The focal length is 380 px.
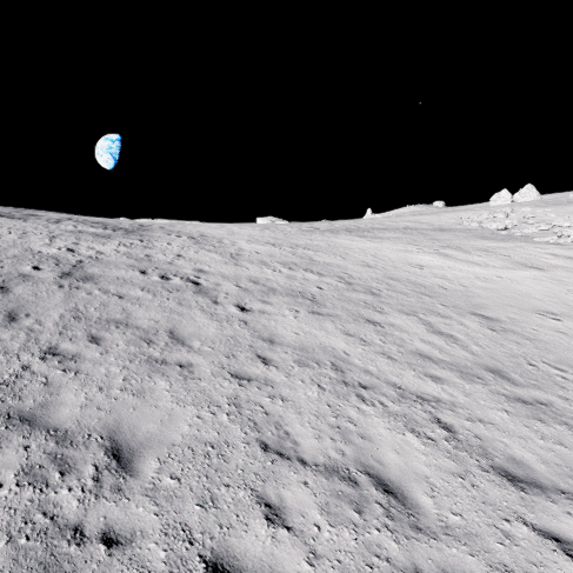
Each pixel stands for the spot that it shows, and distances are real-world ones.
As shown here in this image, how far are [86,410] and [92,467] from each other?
1388 mm

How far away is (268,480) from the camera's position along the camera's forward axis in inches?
215

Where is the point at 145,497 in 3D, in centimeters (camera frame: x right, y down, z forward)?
(-188, 281, 476)

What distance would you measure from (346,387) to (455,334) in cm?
557

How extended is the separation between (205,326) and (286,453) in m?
5.10

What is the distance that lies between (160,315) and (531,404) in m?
9.53

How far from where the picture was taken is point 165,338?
9.31 m

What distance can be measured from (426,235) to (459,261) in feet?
25.1

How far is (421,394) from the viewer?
8604mm

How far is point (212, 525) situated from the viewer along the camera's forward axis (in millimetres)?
4575

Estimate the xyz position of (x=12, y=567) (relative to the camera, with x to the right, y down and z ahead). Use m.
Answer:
(-2.87, 2.95, 3.62)

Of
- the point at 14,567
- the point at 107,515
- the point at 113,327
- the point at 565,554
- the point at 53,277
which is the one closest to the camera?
the point at 14,567

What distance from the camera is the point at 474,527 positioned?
5.38 m

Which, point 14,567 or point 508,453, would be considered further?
point 508,453

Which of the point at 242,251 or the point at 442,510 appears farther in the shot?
the point at 242,251

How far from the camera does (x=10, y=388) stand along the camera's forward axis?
6314mm

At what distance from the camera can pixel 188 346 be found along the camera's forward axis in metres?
9.07

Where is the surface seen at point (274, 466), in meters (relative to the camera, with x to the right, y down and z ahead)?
(-0.20, 2.84, 5.77)

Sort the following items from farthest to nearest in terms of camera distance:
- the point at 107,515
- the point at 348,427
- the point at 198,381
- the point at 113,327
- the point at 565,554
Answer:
the point at 113,327, the point at 198,381, the point at 348,427, the point at 565,554, the point at 107,515

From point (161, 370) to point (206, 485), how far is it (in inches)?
127

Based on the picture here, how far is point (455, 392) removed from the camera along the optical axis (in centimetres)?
890

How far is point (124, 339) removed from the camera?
886 centimetres

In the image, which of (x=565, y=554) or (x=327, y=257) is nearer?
(x=565, y=554)
